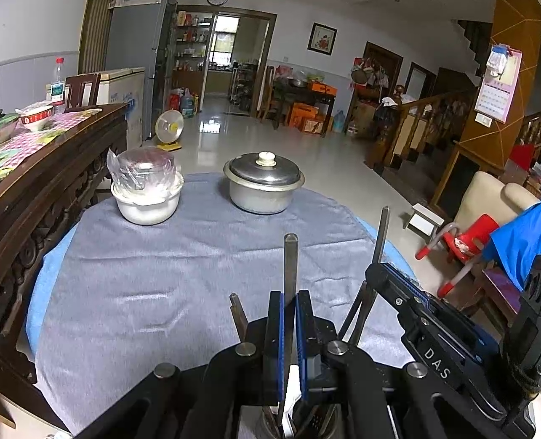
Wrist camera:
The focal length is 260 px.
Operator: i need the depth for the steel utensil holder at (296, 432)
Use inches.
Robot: 9.0 inches
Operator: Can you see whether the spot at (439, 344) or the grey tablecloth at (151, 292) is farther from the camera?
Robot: The grey tablecloth at (151, 292)
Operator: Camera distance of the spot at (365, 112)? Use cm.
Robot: 456.8 centimetres
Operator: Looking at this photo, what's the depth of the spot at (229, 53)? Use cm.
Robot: 412.0 centimetres
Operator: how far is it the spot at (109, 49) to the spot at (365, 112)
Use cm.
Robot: 448.2 centimetres
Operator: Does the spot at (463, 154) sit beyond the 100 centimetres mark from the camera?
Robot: Yes
